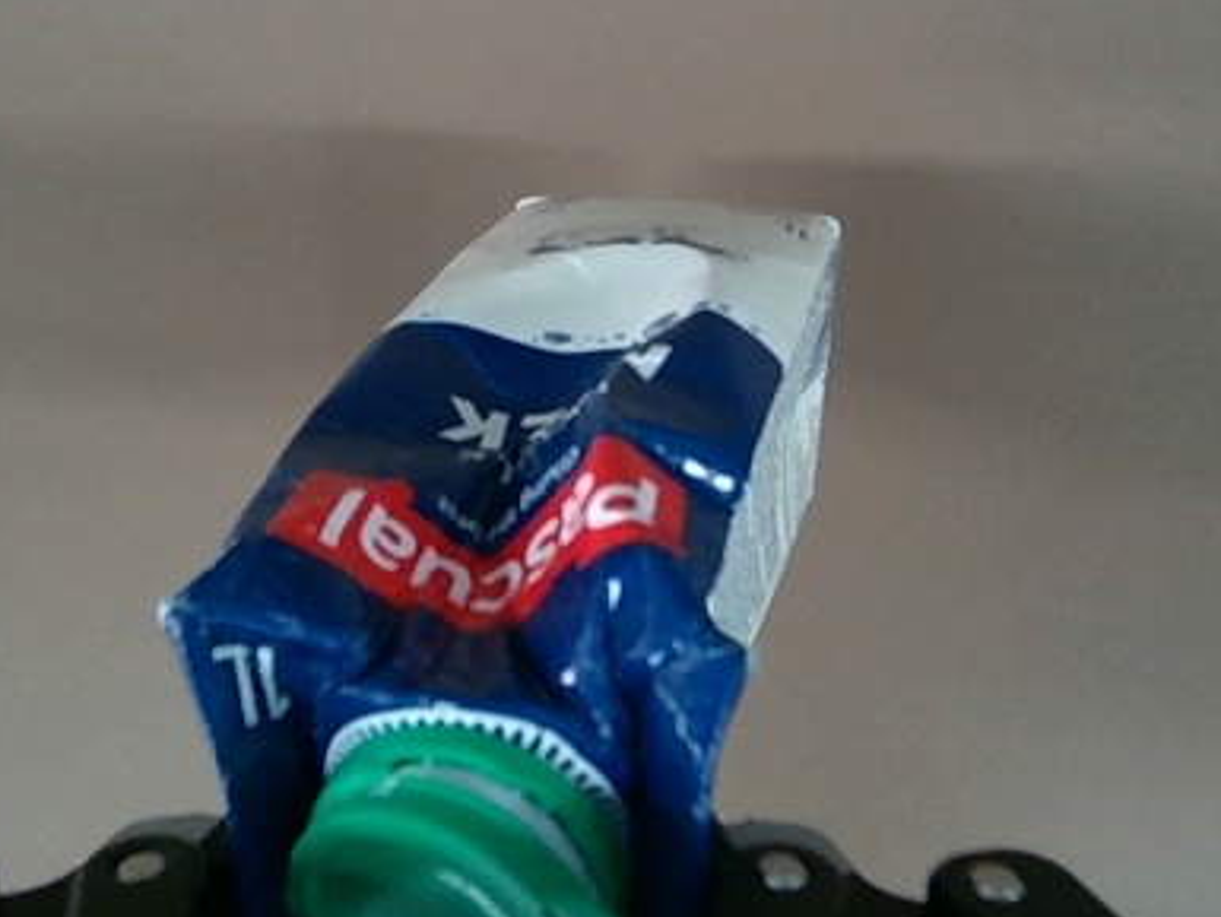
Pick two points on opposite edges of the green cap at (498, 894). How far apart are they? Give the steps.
Physical size ≈ 3.2 cm
Opposite edges: (290, 894), (623, 894)
Size in the image = 623 - 290 = 333 px
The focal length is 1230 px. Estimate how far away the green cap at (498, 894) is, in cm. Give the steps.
Depth = focal length * physical size / size in the image = 1230 * 3.2 / 333 = 11.8 cm
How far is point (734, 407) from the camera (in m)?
0.162
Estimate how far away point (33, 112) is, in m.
0.423
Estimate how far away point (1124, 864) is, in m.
0.508
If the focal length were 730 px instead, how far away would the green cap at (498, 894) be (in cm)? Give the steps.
Depth = focal length * physical size / size in the image = 730 * 3.2 / 333 = 7.0 cm
